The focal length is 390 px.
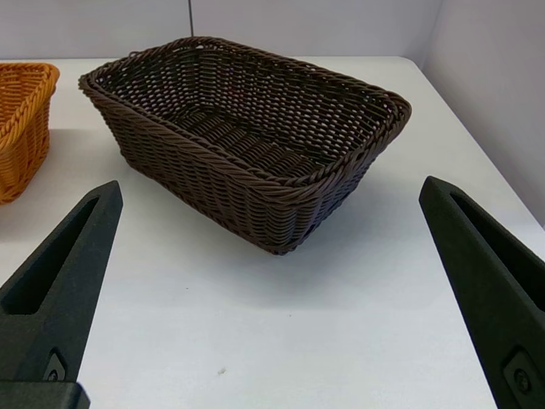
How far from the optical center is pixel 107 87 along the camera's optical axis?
44.9cm

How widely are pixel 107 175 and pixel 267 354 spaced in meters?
0.311

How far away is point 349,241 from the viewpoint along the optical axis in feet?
1.375

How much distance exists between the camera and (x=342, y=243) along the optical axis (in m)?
0.417

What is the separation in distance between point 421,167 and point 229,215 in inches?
10.80

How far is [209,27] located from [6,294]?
726 mm

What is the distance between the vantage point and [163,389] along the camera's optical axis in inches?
11.43

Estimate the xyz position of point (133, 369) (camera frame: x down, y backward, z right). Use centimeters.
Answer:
(13.1, -30.0, -11.0)

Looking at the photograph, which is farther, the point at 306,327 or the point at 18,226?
the point at 18,226

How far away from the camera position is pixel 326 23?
0.728m

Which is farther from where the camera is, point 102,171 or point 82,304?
point 102,171

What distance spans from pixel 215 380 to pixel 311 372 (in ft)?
0.246

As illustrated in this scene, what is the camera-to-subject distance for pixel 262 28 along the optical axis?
72.2 cm

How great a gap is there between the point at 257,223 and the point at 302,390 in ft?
0.487

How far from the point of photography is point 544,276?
0.093m

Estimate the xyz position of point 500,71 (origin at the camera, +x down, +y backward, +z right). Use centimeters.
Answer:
(-18.1, -56.5, 30.7)

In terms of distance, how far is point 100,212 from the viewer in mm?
103

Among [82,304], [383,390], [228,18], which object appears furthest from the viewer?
[228,18]

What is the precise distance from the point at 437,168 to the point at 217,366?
0.380m

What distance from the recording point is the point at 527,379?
84 millimetres

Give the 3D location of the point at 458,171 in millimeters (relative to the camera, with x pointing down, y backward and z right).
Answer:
(-42, -524, 234)

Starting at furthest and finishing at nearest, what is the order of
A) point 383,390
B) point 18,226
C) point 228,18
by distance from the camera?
point 228,18
point 18,226
point 383,390

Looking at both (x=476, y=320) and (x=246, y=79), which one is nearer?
(x=476, y=320)
